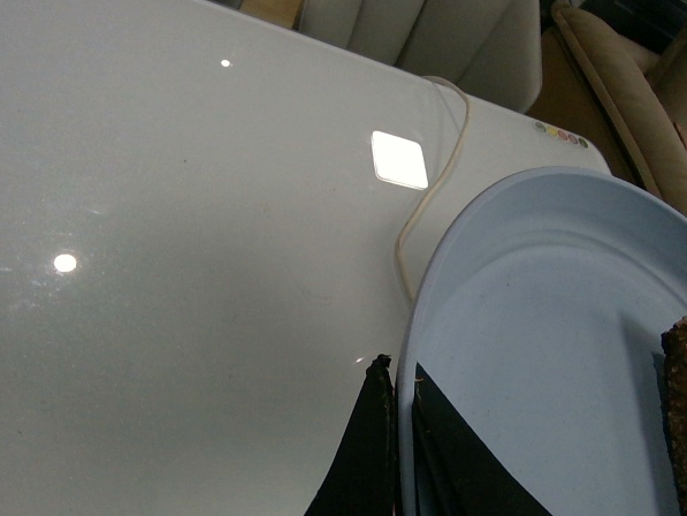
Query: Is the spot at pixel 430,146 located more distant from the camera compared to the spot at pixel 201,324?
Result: yep
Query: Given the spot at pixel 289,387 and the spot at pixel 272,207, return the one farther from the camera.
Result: the spot at pixel 272,207
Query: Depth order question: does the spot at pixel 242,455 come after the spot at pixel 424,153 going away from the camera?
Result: nope
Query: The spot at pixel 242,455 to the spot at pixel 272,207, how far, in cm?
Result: 23.2 cm
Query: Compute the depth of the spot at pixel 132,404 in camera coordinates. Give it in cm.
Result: 31.5 cm
